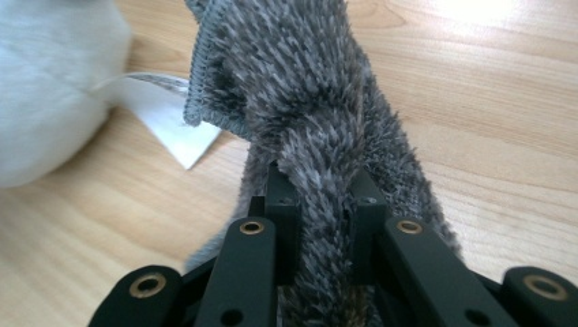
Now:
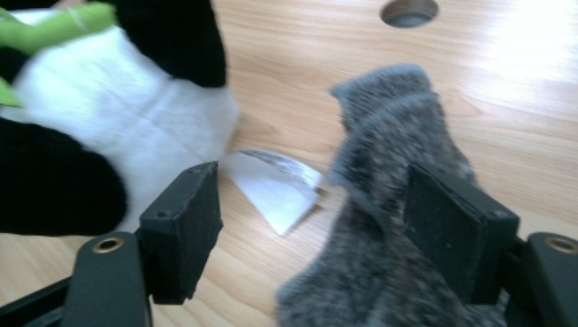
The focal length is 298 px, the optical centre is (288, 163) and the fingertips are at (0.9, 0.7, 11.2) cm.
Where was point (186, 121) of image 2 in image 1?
[38, 37]
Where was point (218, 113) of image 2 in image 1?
[92, 30]
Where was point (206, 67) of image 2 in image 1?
out of view
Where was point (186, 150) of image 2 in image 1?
[47, 75]
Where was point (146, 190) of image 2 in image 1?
[0, 127]
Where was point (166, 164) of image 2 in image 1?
[20, 93]
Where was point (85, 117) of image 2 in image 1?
out of view
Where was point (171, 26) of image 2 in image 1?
out of view
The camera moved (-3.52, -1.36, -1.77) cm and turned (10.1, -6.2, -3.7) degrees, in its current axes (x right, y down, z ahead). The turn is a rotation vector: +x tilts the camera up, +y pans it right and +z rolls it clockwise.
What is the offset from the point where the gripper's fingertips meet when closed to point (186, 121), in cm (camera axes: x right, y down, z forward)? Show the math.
In image 1: (38, 37)
Lens distortion: small
Without the rotation = (38, 37) rotated by (-10.1, 6.2, 3.7) degrees = (106, 89)
Shift in x = 106 - 186 = -80 px
Pixels from centre = 106 - 288 = -182 px
Depth = (focal length · move right - pixels from centre · move ahead) / shift = (298 · (-3.52) - (-182) · (-1.77)) / (-80) = (-1048.96 - 322.14) / (-80) = -1371.1 / (-80) = 17.1 cm
Right of the camera = (x - centre x) · depth / focal length = (186 - 288) · 17.1 / 298 = -5.9 cm
Down from the camera = (y - centre y) · depth / focal length = (121 - 163) · 17.1 / 298 = -2.4 cm
Offset = (right, down, depth) - fingertips = (-5.9, -2.4, 17.1) - (0.9, 0.7, 11.2) = (-6.8, -3.1, 5.9) cm
Between the fingers? no
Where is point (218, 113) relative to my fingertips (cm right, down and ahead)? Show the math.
In image 1: (92, 30)
Lens distortion: small
Without the rotation = (92, 30) rotated by (-10.1, 6.2, 3.7) degrees = (151, 85)
Shift in x = 151 - 218 = -67 px
Pixels from centre = 151 - 288 = -137 px
Depth = (focal length · move right - pixels from centre · move ahead) / shift = (298 · (-3.52) - (-137) · (-1.77)) / (-67) = (-1048.96 - 242.49) / (-67) = -1291.45 / (-67) = 19.3 cm
Right of the camera = (x - centre x) · depth / focal length = (218 - 288) · 19.3 / 298 = -4.5 cm
Down from the camera = (y - centre y) · depth / focal length = (113 - 163) · 19.3 / 298 = -3.2 cm
Offset = (right, down, depth) - fingertips = (-4.5, -3.2, 19.3) - (0.9, 0.7, 11.2) = (-5.4, -3.9, 8.1) cm
Between the fingers? no
